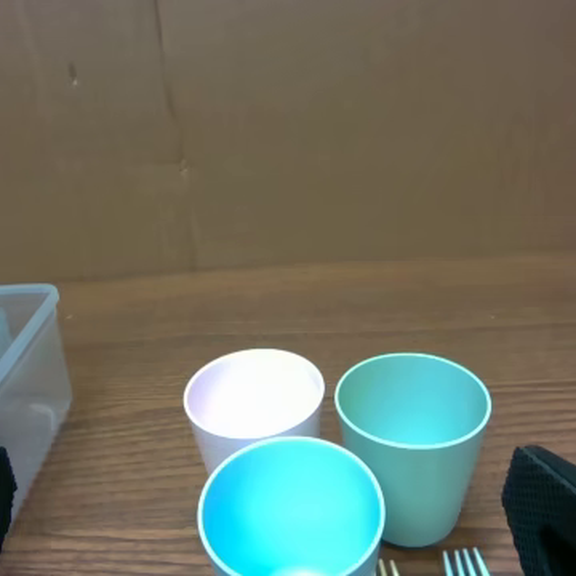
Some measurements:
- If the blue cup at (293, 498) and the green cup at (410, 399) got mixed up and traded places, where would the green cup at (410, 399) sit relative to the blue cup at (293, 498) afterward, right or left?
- Left
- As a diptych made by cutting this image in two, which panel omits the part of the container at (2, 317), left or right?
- Right
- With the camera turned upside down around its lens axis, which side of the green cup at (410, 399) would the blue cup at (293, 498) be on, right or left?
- Right
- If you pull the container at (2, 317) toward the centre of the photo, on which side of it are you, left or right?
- Right
